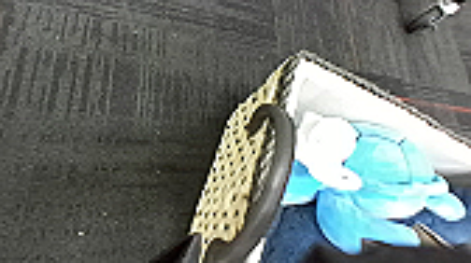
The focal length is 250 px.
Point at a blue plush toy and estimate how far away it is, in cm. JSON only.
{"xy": [402, 188], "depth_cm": 23.8}
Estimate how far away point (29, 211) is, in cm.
27.5
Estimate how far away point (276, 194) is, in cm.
15.1
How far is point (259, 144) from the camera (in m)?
0.227
